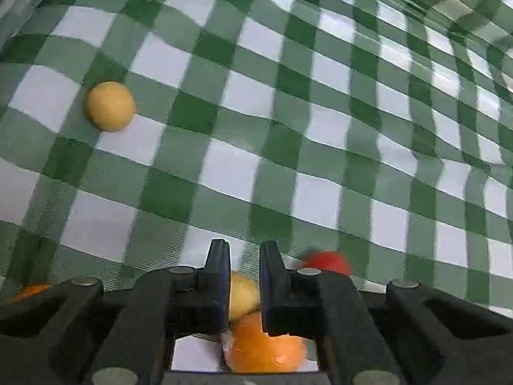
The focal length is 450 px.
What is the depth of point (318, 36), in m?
0.366
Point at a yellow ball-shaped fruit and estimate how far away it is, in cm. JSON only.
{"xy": [110, 106], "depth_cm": 23.5}
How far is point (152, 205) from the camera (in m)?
0.236
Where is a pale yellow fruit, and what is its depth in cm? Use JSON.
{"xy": [243, 292], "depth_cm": 21.2}
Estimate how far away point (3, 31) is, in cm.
22.5
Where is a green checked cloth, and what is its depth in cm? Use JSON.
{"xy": [379, 43], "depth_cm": 39.0}
